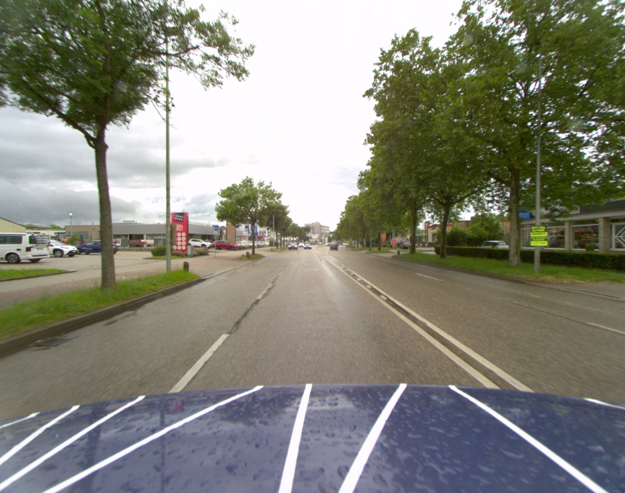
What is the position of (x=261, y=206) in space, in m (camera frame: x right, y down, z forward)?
(-4.75, -3.77, 25.96)

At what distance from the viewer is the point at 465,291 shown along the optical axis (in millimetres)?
9883

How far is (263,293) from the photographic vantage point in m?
9.38

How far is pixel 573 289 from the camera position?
408 inches

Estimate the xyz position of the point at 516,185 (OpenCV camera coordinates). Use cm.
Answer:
(1059, -319, 1460)

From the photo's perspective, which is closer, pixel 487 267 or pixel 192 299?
pixel 192 299

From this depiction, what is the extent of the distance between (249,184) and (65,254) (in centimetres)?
1737

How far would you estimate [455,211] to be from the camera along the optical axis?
3349 cm

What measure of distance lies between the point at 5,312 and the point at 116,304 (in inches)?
78.1

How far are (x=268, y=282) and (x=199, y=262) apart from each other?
1217 centimetres

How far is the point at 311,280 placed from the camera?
12.3 m

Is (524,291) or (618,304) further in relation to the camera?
(524,291)

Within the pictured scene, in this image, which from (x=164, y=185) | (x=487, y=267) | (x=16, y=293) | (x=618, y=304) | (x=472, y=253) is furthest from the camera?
(x=472, y=253)

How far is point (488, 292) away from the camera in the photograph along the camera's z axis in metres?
9.68

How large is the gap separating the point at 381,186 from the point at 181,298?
52.0 feet

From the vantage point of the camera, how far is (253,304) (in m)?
7.79

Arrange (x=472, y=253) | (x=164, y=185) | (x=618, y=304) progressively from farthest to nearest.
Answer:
(x=472, y=253) > (x=164, y=185) > (x=618, y=304)

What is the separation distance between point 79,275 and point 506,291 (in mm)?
18180

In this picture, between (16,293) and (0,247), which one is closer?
(16,293)

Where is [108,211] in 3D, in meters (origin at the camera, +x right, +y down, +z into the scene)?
(-5.67, -0.96, 7.68)

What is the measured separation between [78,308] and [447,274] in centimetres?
1548

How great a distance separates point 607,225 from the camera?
22467 millimetres

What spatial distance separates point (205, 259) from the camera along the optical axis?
81.4 ft
